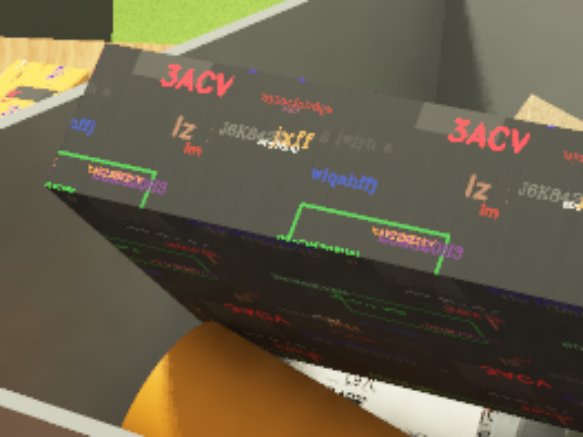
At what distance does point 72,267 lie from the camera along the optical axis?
744 millimetres

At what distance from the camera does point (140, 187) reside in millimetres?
590

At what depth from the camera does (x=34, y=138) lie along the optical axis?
2.289 feet

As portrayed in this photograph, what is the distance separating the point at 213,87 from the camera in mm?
596

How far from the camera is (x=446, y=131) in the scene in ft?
1.828

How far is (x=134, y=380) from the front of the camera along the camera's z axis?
2.673ft
